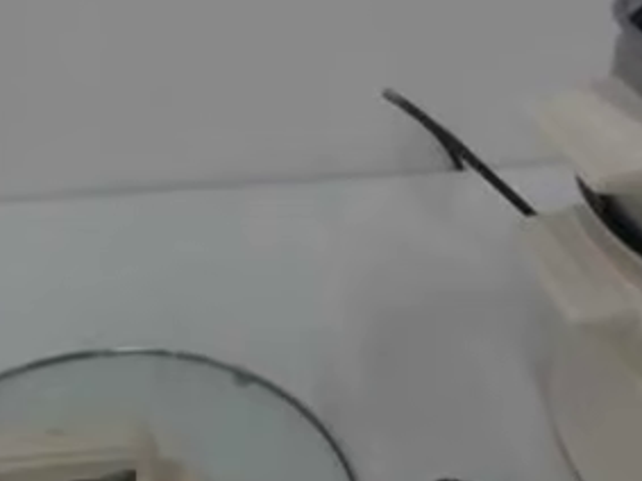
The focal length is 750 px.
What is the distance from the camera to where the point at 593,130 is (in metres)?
0.301

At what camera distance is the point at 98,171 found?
0.665 m

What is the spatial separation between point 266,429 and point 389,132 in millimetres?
353

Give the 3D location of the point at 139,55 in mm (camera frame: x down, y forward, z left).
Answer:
(-153, 625, 153)

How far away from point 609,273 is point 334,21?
1.258 feet

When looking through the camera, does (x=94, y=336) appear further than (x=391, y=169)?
No

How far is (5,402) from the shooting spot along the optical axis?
1.413 ft

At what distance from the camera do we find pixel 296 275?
567 mm

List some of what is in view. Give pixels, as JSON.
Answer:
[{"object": "glass lid", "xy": [200, 411]}]

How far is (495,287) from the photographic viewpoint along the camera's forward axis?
0.558m

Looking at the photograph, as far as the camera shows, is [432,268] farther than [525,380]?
Yes

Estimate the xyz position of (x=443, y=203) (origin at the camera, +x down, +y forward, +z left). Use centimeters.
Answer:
(-3.1, 66.9, -10.4)

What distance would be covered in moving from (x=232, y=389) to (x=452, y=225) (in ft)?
0.873

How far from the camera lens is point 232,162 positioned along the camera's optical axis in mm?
683

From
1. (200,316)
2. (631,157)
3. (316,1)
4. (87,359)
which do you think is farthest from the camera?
(316,1)

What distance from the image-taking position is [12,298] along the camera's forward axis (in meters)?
0.535

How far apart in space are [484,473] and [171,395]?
0.610 feet

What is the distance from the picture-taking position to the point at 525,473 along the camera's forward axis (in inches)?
15.95
